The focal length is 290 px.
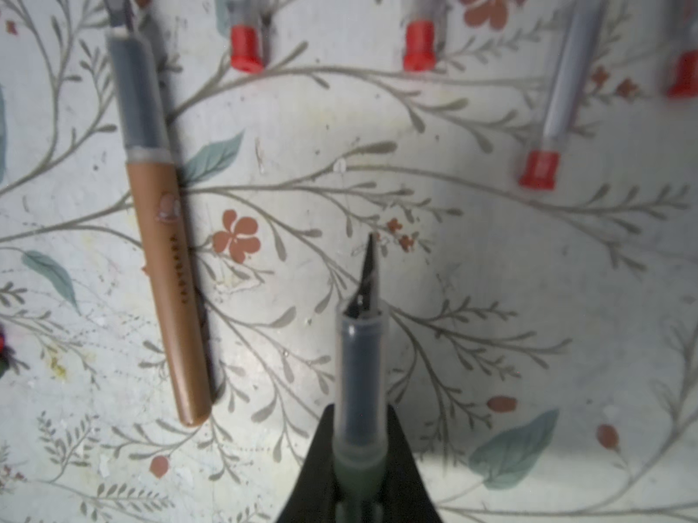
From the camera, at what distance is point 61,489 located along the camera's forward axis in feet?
0.436

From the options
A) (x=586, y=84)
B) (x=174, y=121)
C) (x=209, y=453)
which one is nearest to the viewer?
(x=586, y=84)

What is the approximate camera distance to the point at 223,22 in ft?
0.267

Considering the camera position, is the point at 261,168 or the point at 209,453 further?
the point at 209,453

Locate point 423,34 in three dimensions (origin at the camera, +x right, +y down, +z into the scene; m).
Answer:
(0.018, -0.049, 0.067)

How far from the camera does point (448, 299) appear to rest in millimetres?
85

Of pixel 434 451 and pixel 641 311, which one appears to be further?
pixel 434 451

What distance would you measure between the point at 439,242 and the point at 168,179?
0.260ft

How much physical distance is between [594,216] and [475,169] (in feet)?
0.107

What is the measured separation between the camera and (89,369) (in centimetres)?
11.6

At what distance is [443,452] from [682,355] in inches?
2.83

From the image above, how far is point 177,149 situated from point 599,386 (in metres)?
0.141

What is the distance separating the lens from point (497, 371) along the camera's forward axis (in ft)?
0.283

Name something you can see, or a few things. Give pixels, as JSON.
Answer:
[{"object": "green pen", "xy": [360, 362]}]

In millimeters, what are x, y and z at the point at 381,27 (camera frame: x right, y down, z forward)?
(9, -56, 74)

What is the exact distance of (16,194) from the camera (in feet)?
0.348

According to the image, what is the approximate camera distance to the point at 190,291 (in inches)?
3.74

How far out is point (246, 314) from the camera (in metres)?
0.098
